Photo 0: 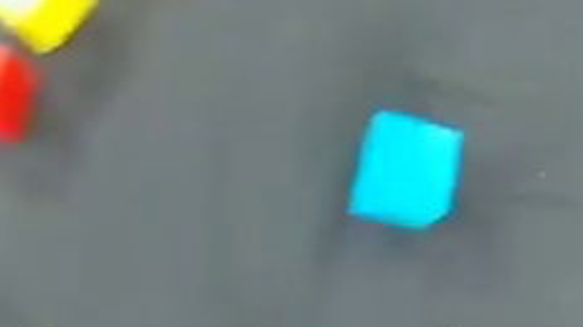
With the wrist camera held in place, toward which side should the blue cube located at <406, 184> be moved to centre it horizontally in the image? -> left
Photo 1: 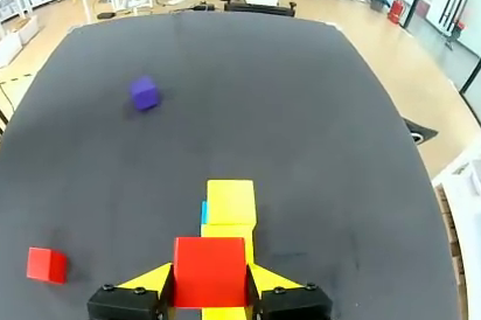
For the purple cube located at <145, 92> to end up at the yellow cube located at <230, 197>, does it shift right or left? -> right
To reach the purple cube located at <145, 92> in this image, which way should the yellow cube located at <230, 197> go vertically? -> up
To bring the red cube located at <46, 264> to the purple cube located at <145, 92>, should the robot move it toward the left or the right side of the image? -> right
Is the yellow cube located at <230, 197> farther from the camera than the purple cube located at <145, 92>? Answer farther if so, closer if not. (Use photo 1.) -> closer
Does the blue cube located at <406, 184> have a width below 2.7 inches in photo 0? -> Yep.
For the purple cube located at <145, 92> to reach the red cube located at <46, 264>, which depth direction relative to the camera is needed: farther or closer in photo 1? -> closer
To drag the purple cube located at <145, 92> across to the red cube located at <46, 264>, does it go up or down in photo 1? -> down
